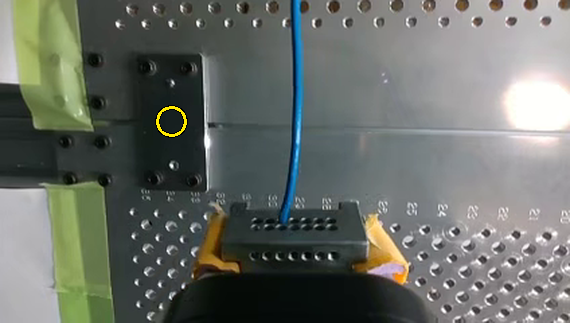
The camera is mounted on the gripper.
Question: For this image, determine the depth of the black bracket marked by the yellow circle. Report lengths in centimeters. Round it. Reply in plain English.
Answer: Somewhere near 30 centimetres.

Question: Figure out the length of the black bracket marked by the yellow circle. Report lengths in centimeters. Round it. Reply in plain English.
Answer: It's 10 centimetres long.

